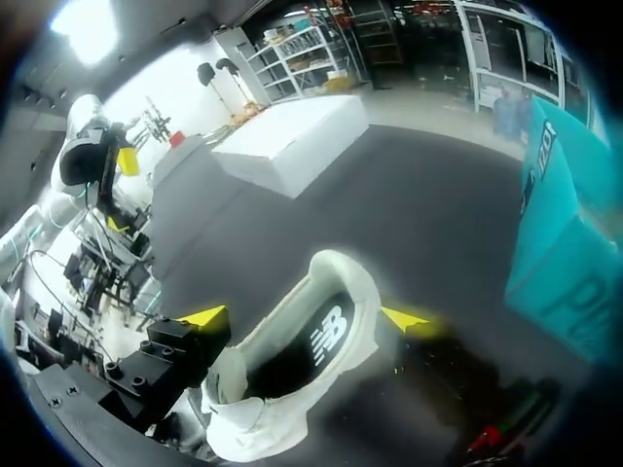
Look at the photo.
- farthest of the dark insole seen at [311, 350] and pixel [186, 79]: pixel [186, 79]
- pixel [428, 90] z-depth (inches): 82.2
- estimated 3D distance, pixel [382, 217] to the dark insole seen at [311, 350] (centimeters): 20.8
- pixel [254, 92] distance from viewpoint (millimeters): 3859
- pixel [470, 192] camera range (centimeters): 24.1
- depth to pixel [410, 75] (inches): 107.2
